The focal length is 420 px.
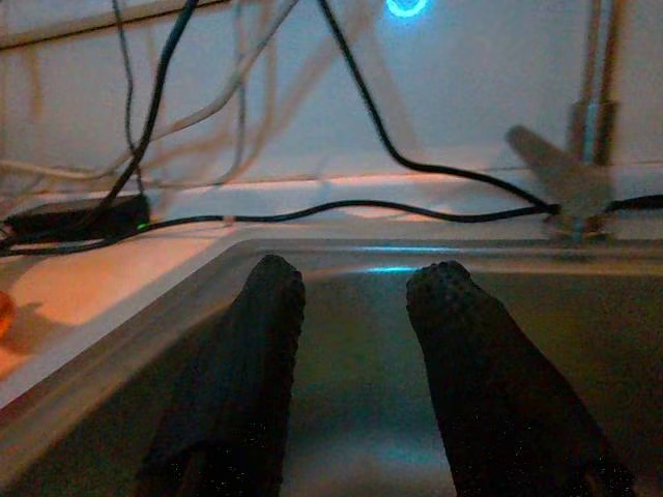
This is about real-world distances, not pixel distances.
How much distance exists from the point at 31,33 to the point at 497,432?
0.519 metres

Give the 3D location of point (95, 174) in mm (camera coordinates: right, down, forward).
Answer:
(-251, -74, 439)

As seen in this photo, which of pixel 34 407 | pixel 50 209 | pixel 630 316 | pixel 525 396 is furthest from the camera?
pixel 50 209

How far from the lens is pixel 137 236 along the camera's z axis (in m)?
0.411

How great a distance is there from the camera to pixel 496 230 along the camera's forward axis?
0.315 meters

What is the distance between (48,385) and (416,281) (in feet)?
0.627

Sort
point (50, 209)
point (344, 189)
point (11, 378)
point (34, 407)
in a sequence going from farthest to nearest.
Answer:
point (50, 209) > point (344, 189) > point (11, 378) > point (34, 407)

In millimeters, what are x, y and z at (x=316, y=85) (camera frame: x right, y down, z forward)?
(-13, -135, 354)

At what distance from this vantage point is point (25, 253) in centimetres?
39.7

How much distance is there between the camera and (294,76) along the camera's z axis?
0.356 meters

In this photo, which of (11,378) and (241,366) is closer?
(241,366)

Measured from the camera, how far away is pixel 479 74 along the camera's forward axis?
1.012 ft

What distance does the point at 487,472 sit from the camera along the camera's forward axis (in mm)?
67

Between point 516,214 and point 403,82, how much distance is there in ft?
0.446

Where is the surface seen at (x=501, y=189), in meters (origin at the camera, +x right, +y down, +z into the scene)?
(0.132, -0.042, 0.324)

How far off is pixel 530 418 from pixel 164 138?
1.392 feet

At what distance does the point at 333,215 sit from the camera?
38.0 cm

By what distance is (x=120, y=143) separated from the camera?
424mm

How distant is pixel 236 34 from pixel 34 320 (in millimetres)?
265

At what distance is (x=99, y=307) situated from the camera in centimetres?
27.6

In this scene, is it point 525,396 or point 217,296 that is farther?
point 217,296

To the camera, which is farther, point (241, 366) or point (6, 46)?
point (6, 46)

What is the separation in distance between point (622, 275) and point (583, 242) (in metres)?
0.035
